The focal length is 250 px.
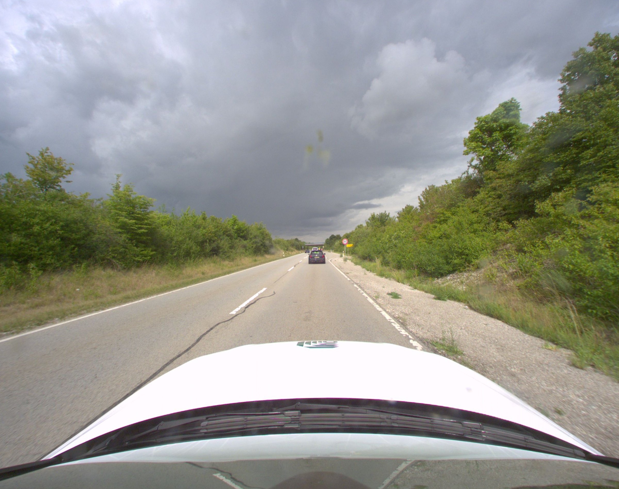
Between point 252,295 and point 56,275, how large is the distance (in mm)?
8267

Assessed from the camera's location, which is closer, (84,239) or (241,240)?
(84,239)

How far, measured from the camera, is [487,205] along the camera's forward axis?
1275 centimetres

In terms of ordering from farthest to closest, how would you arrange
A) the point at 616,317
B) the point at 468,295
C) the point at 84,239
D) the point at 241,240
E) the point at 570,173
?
the point at 241,240
the point at 84,239
the point at 570,173
the point at 468,295
the point at 616,317

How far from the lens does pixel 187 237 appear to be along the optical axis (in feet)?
71.1

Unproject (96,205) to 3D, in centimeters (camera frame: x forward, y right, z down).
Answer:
(1549, -1302, -231)

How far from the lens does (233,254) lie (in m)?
29.8

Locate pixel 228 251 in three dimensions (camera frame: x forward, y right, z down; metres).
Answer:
(29.36, -9.44, 0.81)

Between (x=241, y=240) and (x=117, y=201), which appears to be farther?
(x=241, y=240)

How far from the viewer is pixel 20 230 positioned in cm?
949

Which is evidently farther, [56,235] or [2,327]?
[56,235]

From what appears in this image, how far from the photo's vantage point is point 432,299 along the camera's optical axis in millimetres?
7755

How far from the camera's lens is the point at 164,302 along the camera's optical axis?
25.1 ft

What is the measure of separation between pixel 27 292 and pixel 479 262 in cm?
1619

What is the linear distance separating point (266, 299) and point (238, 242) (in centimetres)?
3287

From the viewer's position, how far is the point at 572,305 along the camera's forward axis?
5186 mm

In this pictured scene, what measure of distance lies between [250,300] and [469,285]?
7.17 m

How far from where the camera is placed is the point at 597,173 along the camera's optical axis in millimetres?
7493

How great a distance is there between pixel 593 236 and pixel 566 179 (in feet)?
13.0

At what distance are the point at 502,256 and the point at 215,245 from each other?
24.2m

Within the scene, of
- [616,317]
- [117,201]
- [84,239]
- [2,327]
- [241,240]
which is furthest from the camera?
[241,240]

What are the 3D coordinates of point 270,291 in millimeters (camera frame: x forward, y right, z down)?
(9088, -1428, 1699)

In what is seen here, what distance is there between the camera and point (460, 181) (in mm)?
17314
